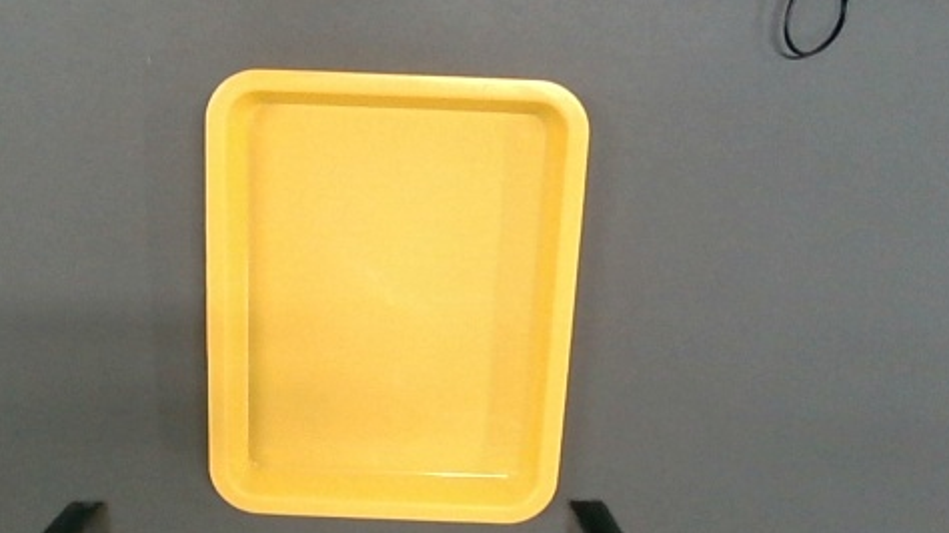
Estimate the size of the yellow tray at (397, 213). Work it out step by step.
True size ≈ 33.1 cm
Edges: (382, 515), (399, 77)
Size in pixels = √((399 - 382)² + (515 - 77)²) = 438 px
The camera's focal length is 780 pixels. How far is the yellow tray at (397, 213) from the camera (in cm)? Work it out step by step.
Depth = focal length · true size / size in pixels = 780 · 33.1 / 438 = 58.9 cm
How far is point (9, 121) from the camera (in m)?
0.57
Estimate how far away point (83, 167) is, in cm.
57.4
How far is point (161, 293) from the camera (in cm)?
59.2
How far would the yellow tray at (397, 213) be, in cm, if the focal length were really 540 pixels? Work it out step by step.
Depth = focal length · true size / size in pixels = 540 · 33.1 / 438 = 40.8 cm
